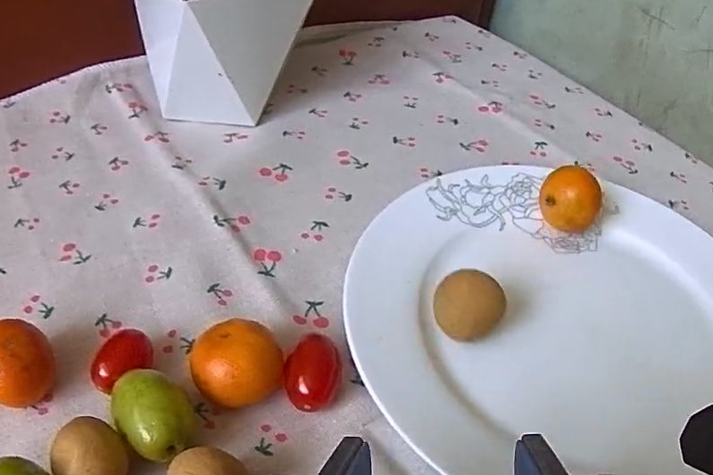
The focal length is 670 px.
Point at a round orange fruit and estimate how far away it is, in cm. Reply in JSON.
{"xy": [233, 362], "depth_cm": 21.7}
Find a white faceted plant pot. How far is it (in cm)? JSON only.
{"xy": [219, 53], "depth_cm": 31.3}
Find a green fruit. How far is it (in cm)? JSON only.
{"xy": [154, 414], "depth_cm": 19.3}
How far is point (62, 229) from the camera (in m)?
0.274
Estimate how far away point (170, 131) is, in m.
0.346
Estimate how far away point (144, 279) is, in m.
0.263
